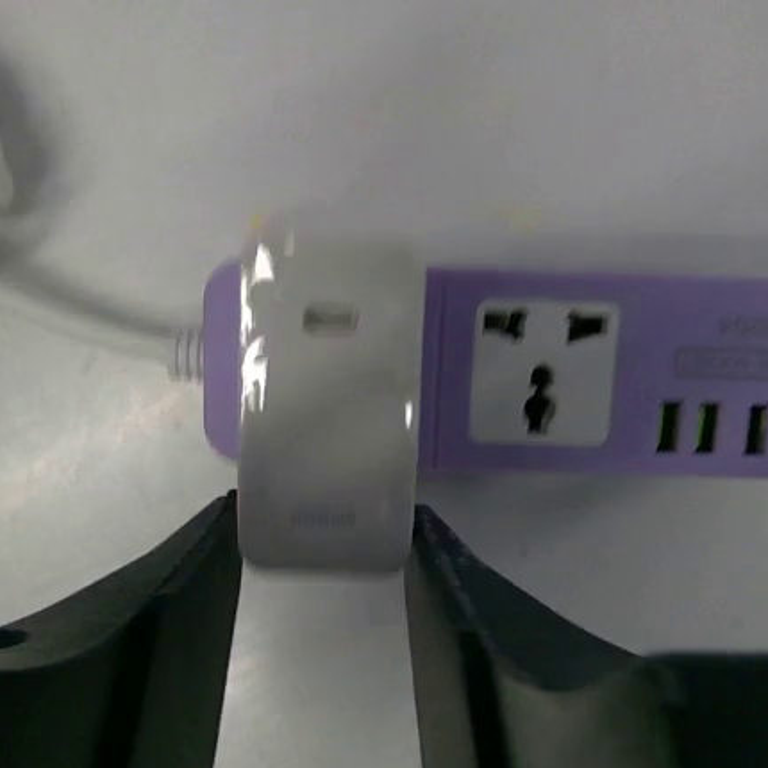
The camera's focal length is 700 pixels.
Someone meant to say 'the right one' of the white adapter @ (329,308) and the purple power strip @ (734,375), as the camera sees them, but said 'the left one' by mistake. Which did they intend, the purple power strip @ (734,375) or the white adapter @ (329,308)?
the purple power strip

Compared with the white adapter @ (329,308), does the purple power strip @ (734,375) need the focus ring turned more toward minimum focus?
no

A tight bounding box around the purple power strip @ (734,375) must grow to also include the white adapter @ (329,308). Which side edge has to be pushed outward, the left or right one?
left

